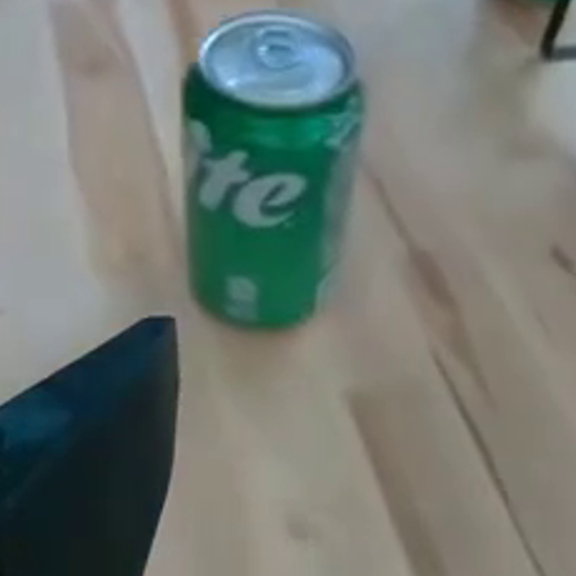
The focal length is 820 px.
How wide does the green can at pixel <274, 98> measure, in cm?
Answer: 5.8 cm
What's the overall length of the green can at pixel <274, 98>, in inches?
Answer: 4.9 in
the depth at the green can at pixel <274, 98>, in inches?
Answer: 10.3 in
